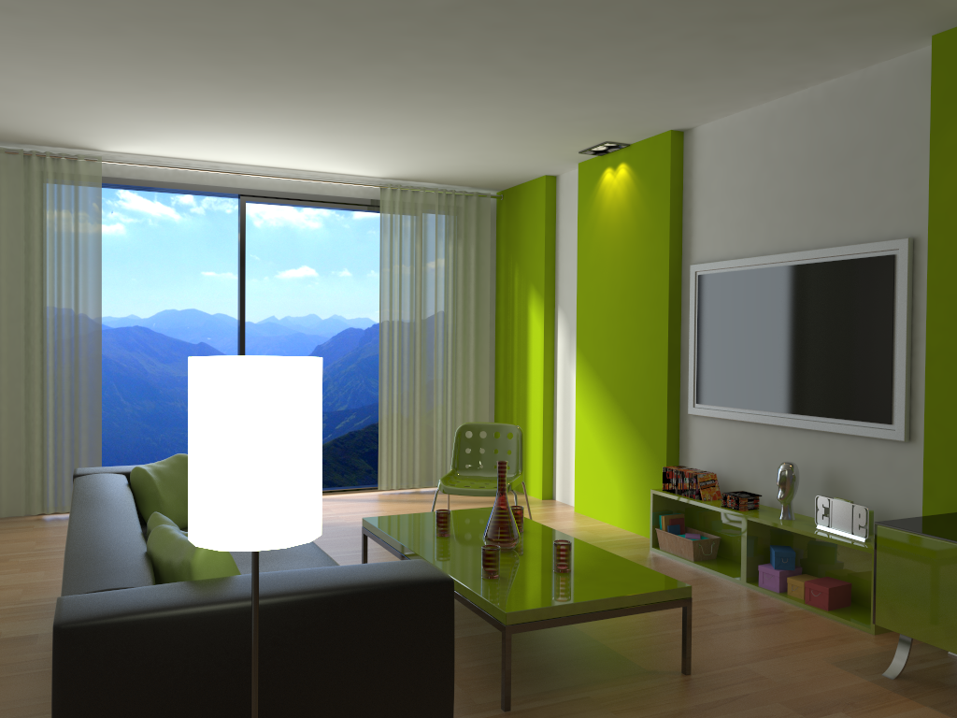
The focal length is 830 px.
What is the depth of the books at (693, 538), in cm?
492.0
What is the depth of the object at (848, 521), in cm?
395.6
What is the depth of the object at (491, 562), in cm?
330.5
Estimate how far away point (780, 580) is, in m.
4.249
